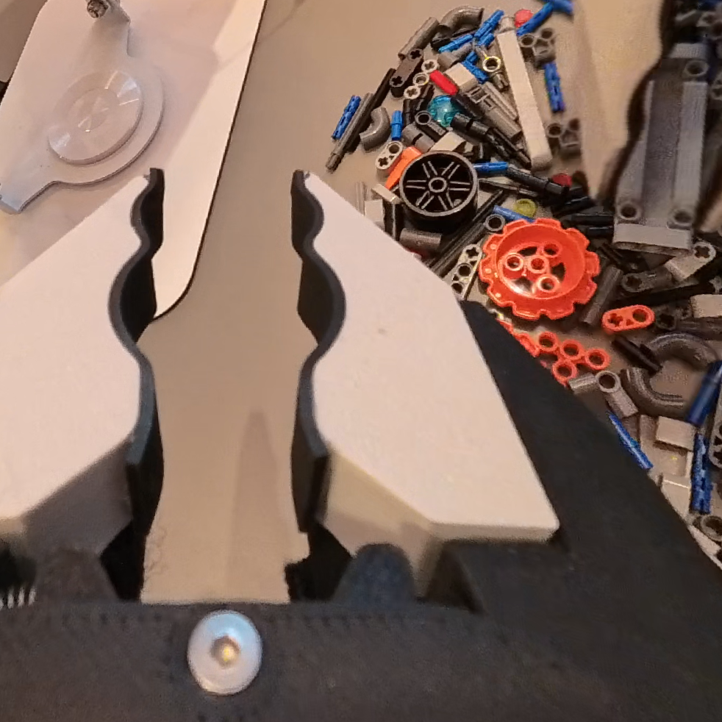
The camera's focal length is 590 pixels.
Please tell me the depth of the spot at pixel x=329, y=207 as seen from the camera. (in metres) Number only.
0.114

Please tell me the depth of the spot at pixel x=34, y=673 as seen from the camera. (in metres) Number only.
0.049

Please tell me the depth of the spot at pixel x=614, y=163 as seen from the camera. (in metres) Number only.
0.185

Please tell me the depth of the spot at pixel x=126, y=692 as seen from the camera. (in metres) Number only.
0.050

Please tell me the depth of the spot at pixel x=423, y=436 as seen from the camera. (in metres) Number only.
0.079

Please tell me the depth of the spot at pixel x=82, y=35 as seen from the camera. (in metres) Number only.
0.314

